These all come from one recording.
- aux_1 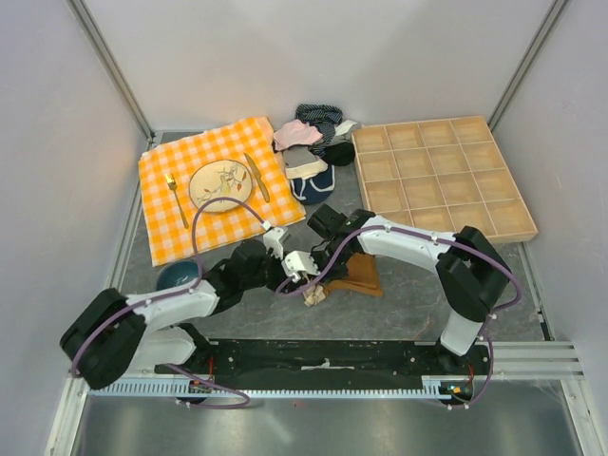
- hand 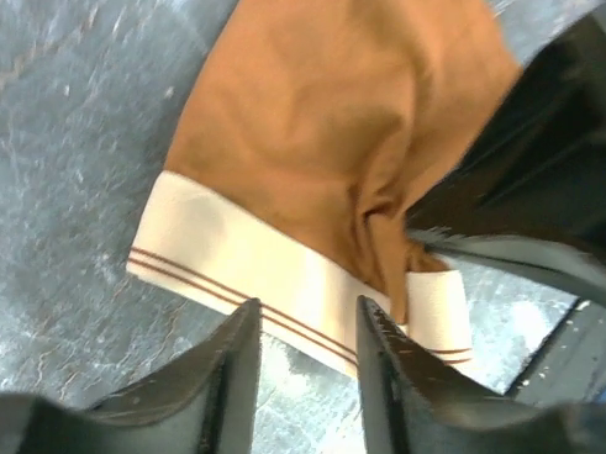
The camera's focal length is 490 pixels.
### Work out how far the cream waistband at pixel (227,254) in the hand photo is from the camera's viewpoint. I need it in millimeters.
around 177 mm

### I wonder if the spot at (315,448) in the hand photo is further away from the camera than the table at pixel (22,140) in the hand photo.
yes

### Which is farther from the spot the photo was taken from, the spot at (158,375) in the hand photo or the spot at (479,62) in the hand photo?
the spot at (479,62) in the hand photo

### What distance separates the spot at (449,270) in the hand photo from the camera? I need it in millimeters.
around 170 mm

